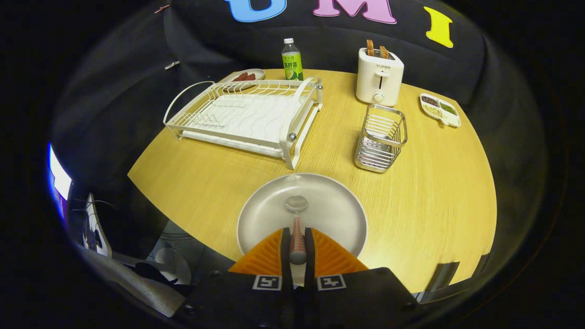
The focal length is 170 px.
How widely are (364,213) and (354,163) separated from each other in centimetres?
12.4

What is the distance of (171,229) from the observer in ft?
3.499

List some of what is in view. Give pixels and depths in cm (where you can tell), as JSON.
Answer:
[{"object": "wire basket", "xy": [381, 138]}, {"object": "spoon", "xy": [296, 224]}, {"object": "grey plate", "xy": [269, 213], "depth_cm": 25.9}]

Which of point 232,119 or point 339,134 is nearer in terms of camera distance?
point 339,134

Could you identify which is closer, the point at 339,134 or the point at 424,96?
the point at 339,134

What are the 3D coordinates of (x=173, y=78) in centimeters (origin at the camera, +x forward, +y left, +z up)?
(72.6, 76.0, 61.3)

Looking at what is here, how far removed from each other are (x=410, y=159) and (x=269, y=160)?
29.6 centimetres

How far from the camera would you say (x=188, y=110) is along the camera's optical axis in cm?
49.8

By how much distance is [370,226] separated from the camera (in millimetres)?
228

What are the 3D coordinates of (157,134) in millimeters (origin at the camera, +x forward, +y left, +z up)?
(772, 829, 209)

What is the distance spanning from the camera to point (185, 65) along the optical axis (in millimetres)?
739

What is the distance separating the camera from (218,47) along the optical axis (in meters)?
0.661

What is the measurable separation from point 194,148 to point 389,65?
0.572 metres

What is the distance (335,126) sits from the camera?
1.271ft

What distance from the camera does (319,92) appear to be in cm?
40.1

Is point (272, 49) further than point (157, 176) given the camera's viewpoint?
Yes

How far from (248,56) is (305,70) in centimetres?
34.8

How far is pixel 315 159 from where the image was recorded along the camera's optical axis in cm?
33.5
